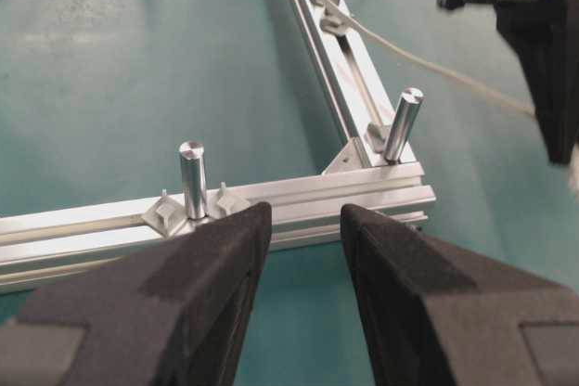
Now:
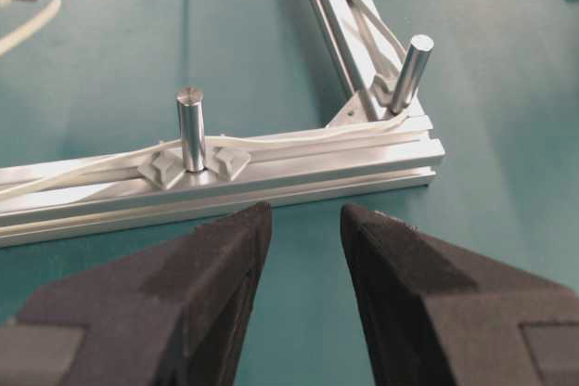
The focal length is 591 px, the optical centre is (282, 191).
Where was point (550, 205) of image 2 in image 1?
[540, 247]
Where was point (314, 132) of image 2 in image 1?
[310, 178]
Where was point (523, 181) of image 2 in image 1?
[514, 223]
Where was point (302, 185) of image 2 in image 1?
[300, 230]
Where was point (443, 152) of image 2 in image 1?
[435, 197]
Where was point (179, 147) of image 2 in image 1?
[181, 194]
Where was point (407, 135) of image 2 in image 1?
[400, 181]
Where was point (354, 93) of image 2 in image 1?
[349, 139]
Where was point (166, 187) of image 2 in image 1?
[168, 234]
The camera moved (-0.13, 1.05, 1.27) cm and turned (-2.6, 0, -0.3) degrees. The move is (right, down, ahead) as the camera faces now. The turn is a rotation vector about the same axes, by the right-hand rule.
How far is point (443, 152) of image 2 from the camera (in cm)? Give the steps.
In image 1: (435, 197)
Lens distortion: small
With the camera's turn undone = (435, 197) rotated by (2.6, 0, 0.3) degrees = (435, 171)
Disparity in y = 171 - 152 = 19 px
Pixels from centre = 171 - 191 = -20 px
Depth = (focal length * move down - pixels from centre * move ahead) / disparity = (591 * 1.05 - (-20) * 1.27) / 19 = (620.55 - (-25.4)) / 19 = 645.95 / 19 = 34.0 cm
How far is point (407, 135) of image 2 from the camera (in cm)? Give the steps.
In image 1: (400, 181)
Lens distortion: small
With the camera's turn undone = (400, 181) rotated by (2.6, 0, 0.3) degrees = (400, 155)
Disparity in y = 155 - 135 = 20 px
Pixels from centre = 155 - 191 = -36 px
Depth = (focal length * move down - pixels from centre * move ahead) / disparity = (591 * 1.05 - (-36) * 1.27) / 20 = (620.55 - (-45.72)) / 20 = 666.27 / 20 = 33.3 cm
